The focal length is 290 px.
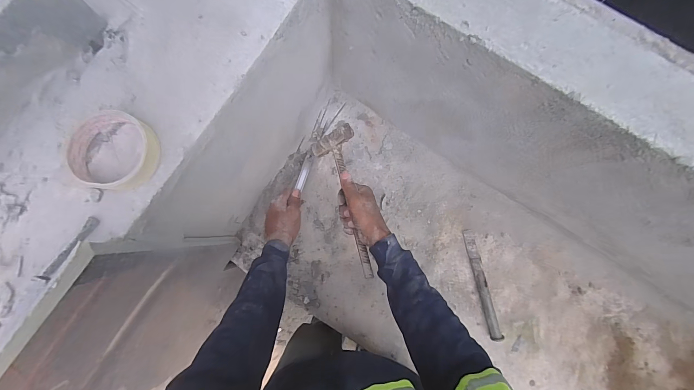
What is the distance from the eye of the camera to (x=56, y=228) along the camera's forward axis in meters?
0.318

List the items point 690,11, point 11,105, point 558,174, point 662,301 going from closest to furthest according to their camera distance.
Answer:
point 11,105
point 558,174
point 662,301
point 690,11

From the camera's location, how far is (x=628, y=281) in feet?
2.094

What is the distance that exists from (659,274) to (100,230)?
0.919 m

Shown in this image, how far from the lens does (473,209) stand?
68.7 cm

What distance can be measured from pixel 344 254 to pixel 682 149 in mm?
551

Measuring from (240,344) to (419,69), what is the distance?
1.557 feet

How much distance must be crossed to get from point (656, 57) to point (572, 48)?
100 millimetres

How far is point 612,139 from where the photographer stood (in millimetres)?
368

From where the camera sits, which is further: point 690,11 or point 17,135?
point 690,11

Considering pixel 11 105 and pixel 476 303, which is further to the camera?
pixel 476 303

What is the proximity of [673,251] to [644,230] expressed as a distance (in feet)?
0.221

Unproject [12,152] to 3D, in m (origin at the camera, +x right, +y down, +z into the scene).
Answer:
(-0.373, -0.047, 0.329)

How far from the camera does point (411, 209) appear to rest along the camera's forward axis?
692 mm

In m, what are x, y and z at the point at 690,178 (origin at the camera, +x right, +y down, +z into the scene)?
(0.412, -0.020, 0.355)

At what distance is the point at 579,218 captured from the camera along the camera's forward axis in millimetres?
586

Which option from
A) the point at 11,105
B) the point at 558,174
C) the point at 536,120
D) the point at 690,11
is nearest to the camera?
the point at 11,105

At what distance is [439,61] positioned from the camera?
42.1 centimetres

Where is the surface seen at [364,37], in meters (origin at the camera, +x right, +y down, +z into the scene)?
(0.028, -0.249, 0.466)

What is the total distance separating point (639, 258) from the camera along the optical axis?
57.2cm

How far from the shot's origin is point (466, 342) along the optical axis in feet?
1.315

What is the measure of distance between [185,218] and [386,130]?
46.1 cm

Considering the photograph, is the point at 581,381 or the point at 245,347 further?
the point at 581,381
